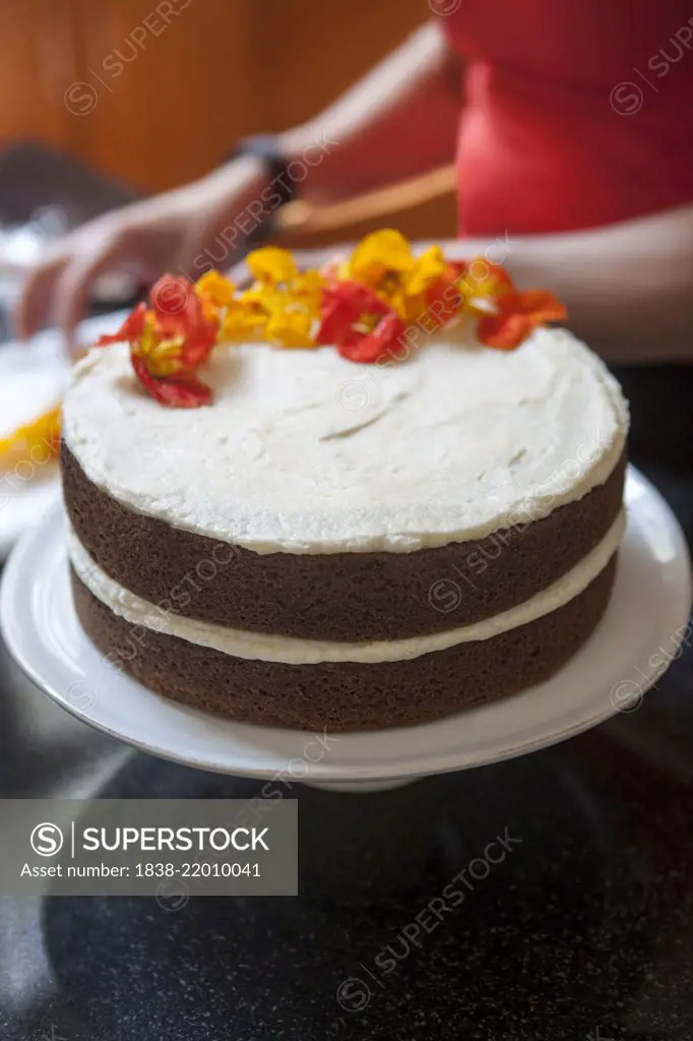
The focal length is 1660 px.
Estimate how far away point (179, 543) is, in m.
0.619
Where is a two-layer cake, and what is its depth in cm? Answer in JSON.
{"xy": [345, 526], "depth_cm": 61.0}
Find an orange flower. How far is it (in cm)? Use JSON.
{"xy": [172, 341], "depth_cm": 71.5}
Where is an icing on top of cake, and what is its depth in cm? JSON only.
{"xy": [355, 441], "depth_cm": 66.5}
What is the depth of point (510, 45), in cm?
83.0
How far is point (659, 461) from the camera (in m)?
0.834
